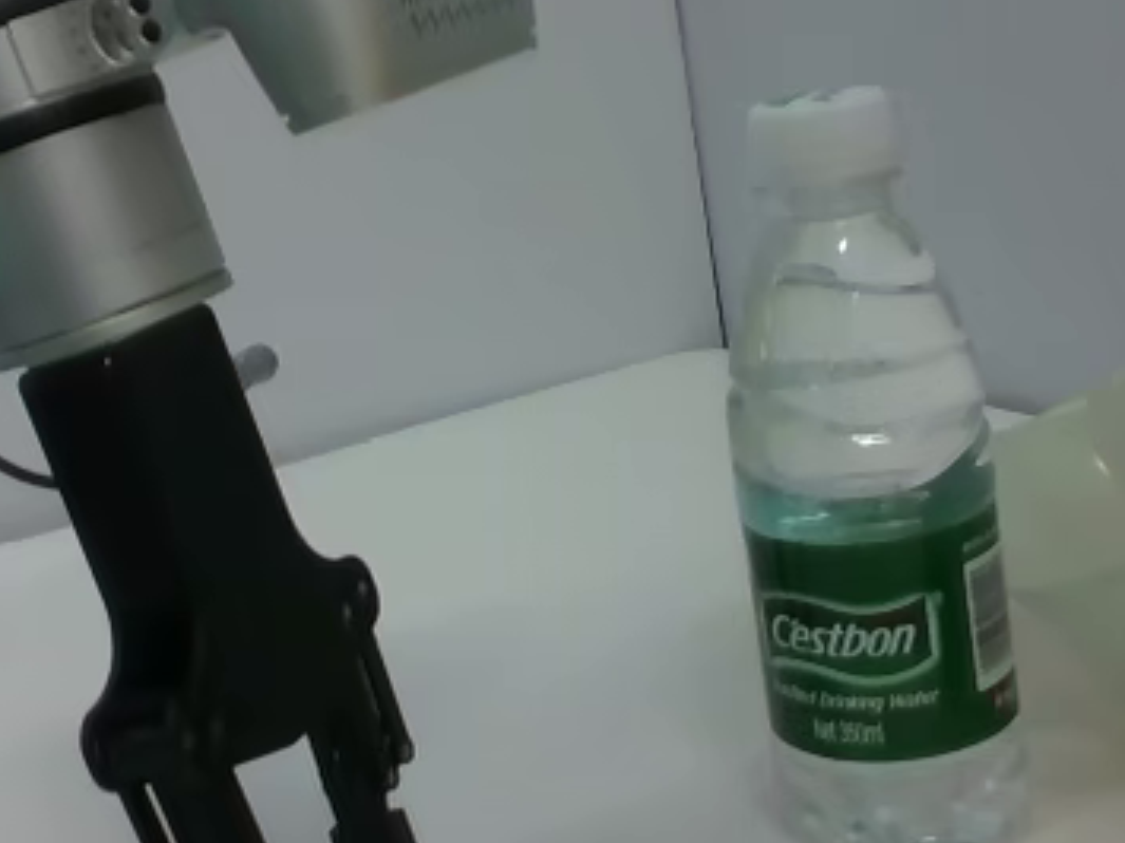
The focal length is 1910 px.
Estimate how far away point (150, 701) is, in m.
0.386
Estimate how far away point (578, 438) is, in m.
0.866
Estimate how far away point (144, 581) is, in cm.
39.1
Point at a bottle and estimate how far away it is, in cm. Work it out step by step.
Pixel: (854, 407)
Endpoints: (741, 496), (986, 463)
Span in pixels = √((986 - 741)² + (496 - 463)²) = 247 px
Physical span ≈ 5.5 cm
Distance from the camera = focal length · physical span / span in pixels = 1910 · 5.5 / 247 = 42.5 cm
